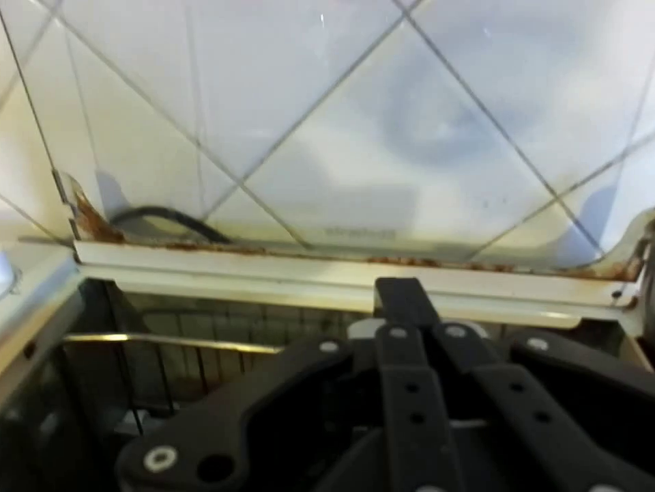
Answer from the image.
Input: Find the distance between pixel (591, 85) and the camera. Roughly is fine.
Output: I'd say 210 mm.
Input: What is the distance between the camera and pixel (224, 380)? Roughly is fine.
Output: About 254 mm.
Input: What's the camera's distance to pixel (238, 58)? Roughly is fine.
Output: It's 220 mm away.
